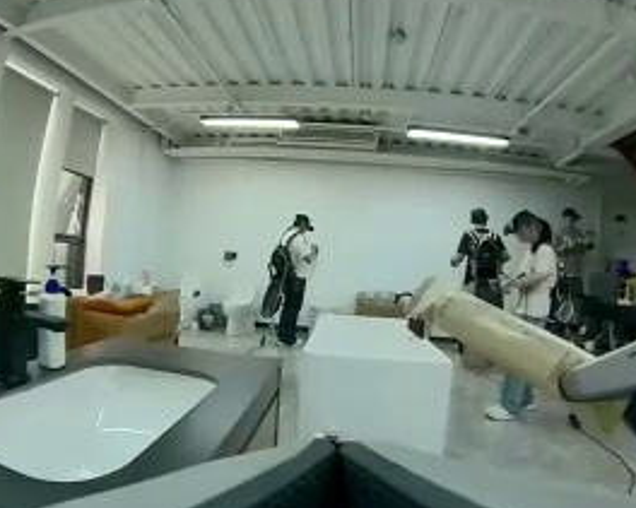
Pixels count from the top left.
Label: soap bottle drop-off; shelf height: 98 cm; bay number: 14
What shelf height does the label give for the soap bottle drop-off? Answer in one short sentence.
The label gives a shelf height of 98 cm.
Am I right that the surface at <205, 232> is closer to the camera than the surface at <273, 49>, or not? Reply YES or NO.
NO
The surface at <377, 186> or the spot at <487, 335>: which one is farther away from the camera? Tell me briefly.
That would be the surface at <377, 186>.
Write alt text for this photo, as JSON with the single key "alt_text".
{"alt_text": "A wide-angle view of a white-walled room with a basin in a dark counter, a white block, and several people standing in the background."}
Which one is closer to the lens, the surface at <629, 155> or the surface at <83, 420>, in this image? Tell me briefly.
Going with the surface at <83, 420>.
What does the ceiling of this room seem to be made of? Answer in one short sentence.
It seems to be made of corrugated metal painted white.
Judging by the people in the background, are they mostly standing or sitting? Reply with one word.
Standing
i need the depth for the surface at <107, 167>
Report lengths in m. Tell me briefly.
Maybe 4.13 m.
